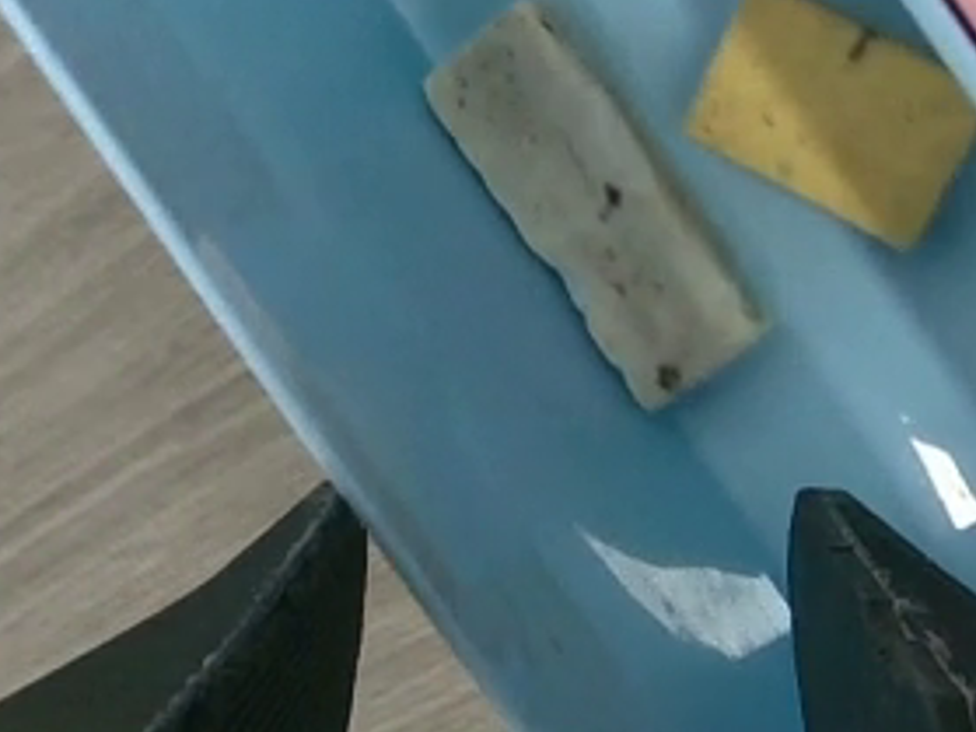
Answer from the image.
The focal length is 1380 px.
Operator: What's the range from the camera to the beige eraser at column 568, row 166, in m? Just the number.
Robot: 0.181
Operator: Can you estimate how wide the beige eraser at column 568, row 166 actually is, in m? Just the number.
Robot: 0.021
